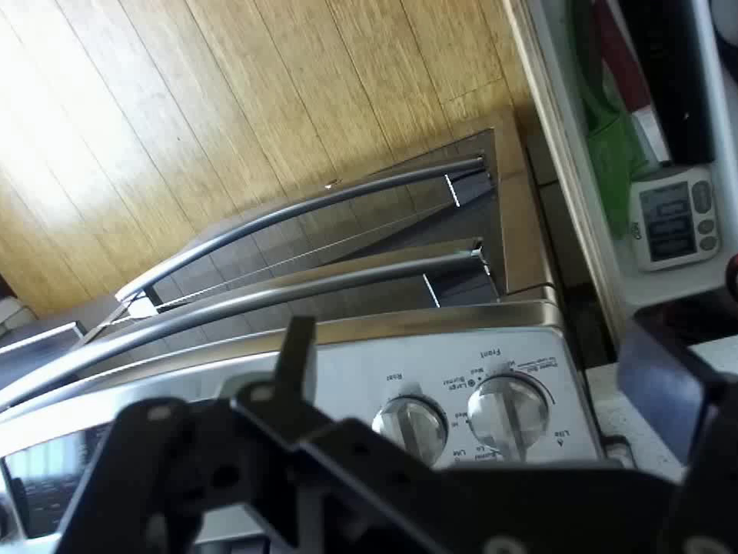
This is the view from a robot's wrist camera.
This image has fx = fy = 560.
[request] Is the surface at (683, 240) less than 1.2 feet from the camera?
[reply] nope
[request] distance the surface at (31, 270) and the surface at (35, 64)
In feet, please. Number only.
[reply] 1.9
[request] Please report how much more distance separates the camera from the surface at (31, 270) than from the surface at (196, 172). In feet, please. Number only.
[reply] 0.7
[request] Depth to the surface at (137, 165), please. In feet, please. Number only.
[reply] 4.6
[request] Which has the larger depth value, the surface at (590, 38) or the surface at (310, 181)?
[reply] surface at (310, 181)
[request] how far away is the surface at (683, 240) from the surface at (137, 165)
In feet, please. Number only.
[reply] 4.2
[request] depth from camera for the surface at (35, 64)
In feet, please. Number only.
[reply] 4.3
